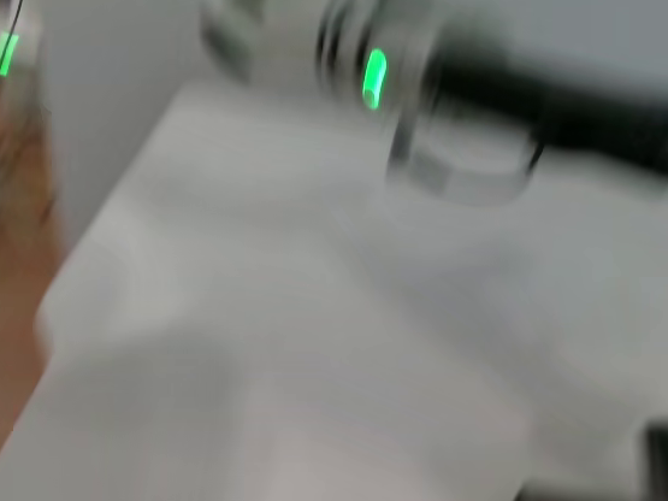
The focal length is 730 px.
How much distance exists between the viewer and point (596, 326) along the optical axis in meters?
0.481

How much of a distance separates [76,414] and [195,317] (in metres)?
0.091

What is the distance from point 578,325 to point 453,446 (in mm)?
151

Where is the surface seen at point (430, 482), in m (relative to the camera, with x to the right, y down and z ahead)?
(0.047, 0.114, 0.358)

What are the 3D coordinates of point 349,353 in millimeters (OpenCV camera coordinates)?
(9, 60, 422)

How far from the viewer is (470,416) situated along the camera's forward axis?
397 millimetres

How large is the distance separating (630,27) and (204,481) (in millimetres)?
539

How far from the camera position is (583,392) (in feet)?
1.405

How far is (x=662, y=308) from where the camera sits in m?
0.511

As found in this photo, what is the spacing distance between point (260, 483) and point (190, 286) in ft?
0.478

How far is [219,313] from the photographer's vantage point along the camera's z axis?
1.414 feet

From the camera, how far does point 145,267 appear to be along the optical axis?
453mm

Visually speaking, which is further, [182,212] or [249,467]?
[182,212]

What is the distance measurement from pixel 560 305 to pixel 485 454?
0.155 m

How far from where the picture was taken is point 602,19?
647 millimetres

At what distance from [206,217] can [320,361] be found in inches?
5.96

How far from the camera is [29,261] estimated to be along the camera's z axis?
1475 mm

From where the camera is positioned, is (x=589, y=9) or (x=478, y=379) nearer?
(x=478, y=379)

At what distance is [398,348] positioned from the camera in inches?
16.99

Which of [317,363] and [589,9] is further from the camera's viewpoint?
[589,9]

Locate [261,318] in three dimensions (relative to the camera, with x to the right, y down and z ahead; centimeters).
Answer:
(-4.3, 4.1, 43.4)
